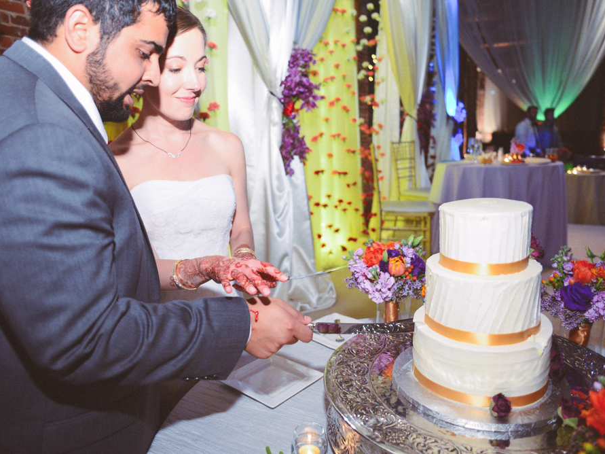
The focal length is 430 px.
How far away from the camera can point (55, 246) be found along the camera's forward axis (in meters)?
0.71

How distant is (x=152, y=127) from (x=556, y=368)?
192cm

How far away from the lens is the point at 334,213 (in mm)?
5637

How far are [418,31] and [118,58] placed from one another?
23.3 feet

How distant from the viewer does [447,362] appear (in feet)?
3.23

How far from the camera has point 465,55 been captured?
472 inches

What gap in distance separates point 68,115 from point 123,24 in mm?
279

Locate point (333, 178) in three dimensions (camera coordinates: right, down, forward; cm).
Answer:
(39, -62, 555)

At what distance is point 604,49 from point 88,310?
10.1m

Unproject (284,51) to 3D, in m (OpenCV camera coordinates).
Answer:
(-0.17, -1.69, 4.18)

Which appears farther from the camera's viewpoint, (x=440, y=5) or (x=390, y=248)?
(x=440, y=5)

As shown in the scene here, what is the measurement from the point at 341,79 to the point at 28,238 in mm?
5201

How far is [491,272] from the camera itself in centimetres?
94

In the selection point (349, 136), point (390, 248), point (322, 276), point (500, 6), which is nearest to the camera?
point (390, 248)

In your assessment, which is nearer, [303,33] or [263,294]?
[263,294]

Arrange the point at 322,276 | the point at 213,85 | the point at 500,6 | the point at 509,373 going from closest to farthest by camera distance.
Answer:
the point at 509,373, the point at 213,85, the point at 322,276, the point at 500,6

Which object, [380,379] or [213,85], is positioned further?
[213,85]

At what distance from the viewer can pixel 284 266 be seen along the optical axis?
4325mm

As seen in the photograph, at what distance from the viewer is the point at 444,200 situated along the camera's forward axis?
18.0 ft

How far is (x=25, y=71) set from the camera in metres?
0.87

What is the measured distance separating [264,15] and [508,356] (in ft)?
12.8

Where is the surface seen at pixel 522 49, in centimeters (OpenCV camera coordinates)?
(465, -376, 927)

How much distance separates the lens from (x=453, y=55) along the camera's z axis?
329 inches
